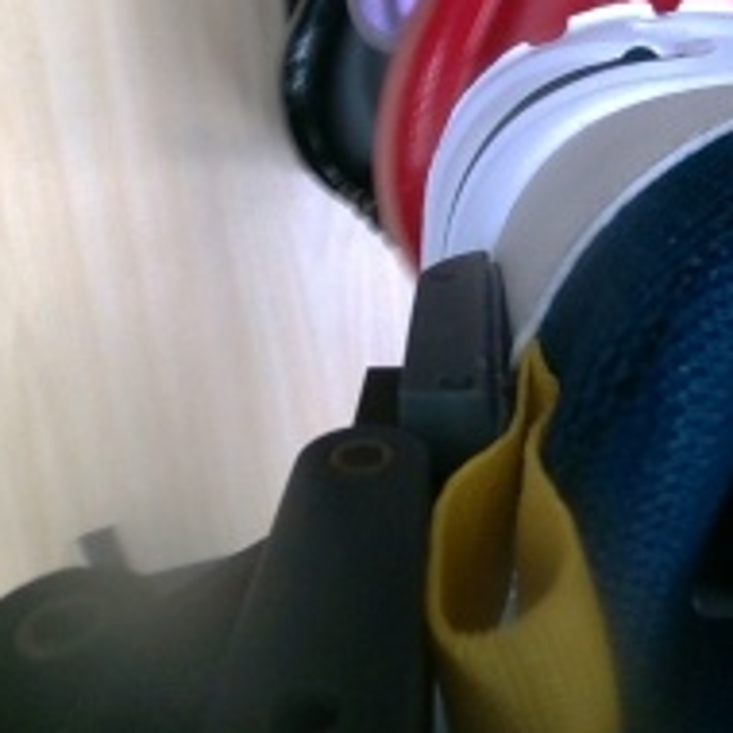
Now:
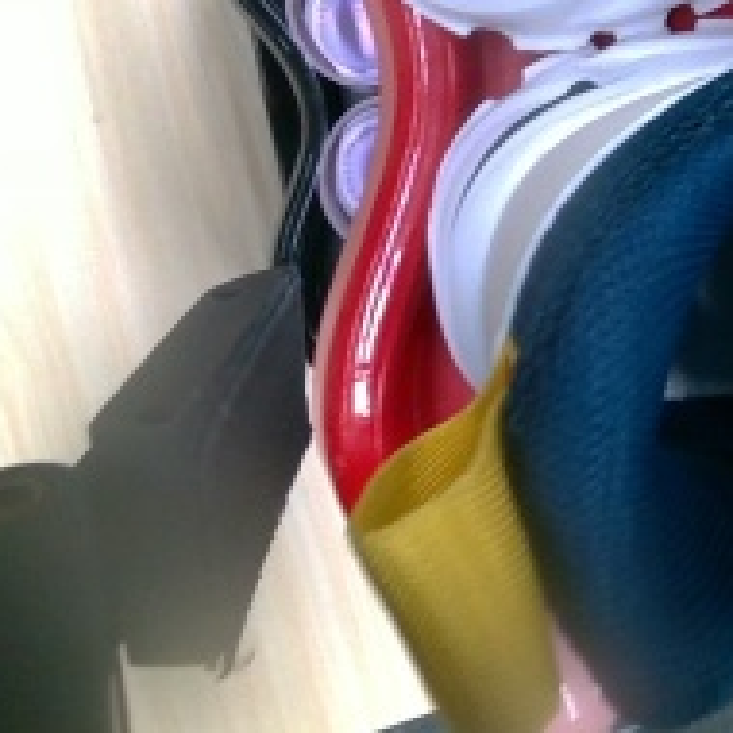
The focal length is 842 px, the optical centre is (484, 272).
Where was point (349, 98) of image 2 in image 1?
out of view
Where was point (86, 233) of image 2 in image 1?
[85, 21]
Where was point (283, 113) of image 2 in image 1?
out of view
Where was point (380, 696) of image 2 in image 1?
hidden
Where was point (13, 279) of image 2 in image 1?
[7, 56]
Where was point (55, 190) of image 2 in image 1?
out of view
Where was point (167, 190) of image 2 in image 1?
out of view
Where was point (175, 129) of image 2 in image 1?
out of view
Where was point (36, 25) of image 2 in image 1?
out of view
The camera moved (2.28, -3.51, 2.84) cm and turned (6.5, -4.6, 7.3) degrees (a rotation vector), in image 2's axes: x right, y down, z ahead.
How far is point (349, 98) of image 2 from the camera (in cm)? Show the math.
Same point in image 1: out of view, so can't triangulate
Estimated depth ≈ 35.6 cm
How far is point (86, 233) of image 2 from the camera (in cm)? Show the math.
Same point in image 1: (85, 21)
Lens distortion: small
Corrected for the turn = (85, 21) rotated by (-6.5, 4.6, -7.3) degrees = (152, 174)
Parallax in x = 152 − 86 = 66 px
Pixels from centre = 152 − 484 = -332 px
Depth = (focal length × move right − pixels from centre × move ahead) ÷ parallax = (842 × 2.28 − (-332) × 2.84) ÷ 66 = (1919.76 − (-942.88)) ÷ 66 = 2862.64 ÷ 66 = 43.4 cm
